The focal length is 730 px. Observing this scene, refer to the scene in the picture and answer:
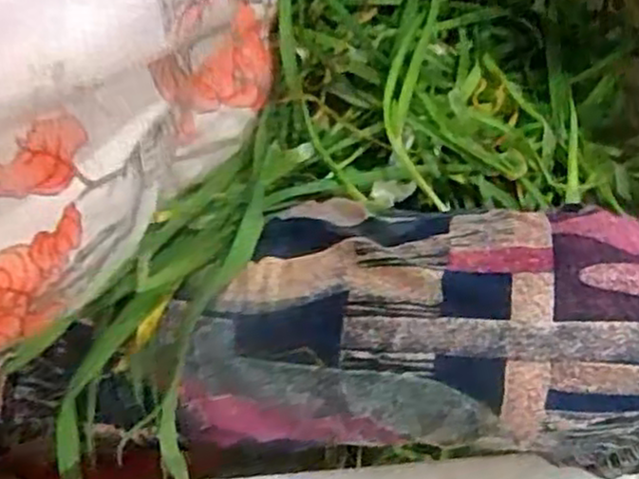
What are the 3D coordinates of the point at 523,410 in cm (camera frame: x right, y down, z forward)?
(7.5, 6.3, 25.8)

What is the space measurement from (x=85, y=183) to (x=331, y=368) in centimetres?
11.1

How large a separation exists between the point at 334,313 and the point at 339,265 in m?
0.022

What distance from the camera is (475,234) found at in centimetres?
29.1

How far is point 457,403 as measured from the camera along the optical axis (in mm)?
270

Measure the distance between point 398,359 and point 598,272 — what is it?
8.3 centimetres

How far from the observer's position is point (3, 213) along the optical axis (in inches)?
10.27

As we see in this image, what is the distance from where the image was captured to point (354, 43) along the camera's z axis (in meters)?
0.460

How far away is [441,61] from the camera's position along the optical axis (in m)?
0.469

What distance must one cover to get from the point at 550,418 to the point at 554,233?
70 millimetres

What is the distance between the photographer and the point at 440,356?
10.72 inches

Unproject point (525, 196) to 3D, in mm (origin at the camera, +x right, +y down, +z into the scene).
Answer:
(134, -27, 456)

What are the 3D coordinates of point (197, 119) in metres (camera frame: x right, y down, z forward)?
(-0.054, -0.058, 0.382)

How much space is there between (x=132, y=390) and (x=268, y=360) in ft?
0.278

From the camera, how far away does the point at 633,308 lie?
0.806ft

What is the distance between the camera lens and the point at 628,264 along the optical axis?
10.04 inches

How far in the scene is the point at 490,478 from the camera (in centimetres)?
32.1
